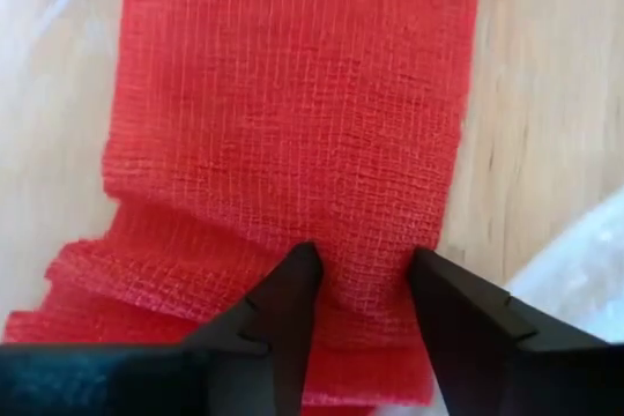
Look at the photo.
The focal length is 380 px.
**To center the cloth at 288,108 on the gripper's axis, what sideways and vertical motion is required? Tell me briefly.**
0.8 in to the left and 1.8 in up, roughly.

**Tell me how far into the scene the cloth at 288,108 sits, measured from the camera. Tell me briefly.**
Roughly 4.2 in from the viewpoint.

